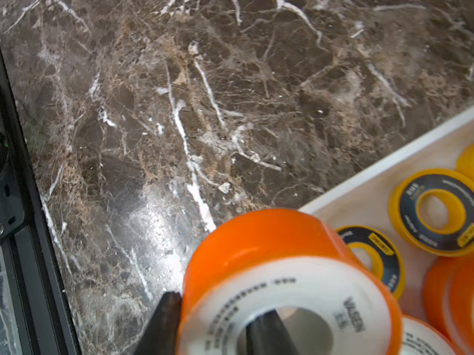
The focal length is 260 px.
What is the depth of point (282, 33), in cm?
26.3
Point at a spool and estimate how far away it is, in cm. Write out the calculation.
Pixel: (451, 239)
Edges: (422, 249), (462, 175)
Size in the image = √((462 − 422)² + (249 − 175)²) = 84 px
Real size ≈ 5.7 cm
Distance = focal length × real size / size in the image = 260 × 5.7 / 84 = 17.6 cm
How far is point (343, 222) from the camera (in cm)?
20.8
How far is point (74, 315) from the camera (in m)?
0.25
